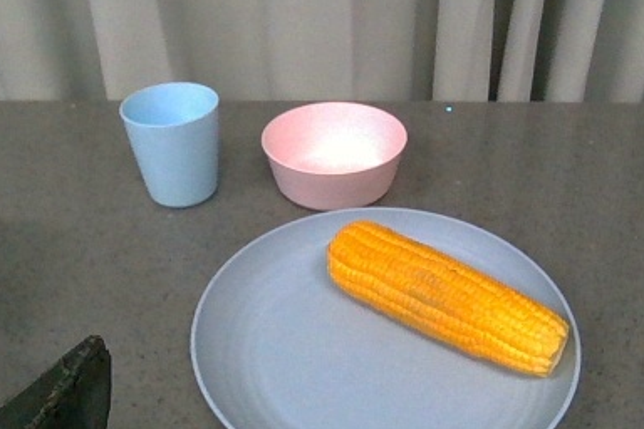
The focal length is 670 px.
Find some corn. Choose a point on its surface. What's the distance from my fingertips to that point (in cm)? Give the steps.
Where the fingertips would meet: at (381, 352), depth ≈ 10.0 cm
Corn: at (393, 273), depth ≈ 40.7 cm
Ahead = object depth − fingertip depth = 40.7 − 10.0 = 30.7 cm
Right of the fingertips ≈ 3.1 cm
Down from the fingertips ≈ 2.1 cm
Distance = √(ahead² + right² + down²) = √(30.7² + 3.1² + 2.1²) = 30.9 cm
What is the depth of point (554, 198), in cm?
56.1
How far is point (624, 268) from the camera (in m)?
0.483
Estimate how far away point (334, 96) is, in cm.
71.6
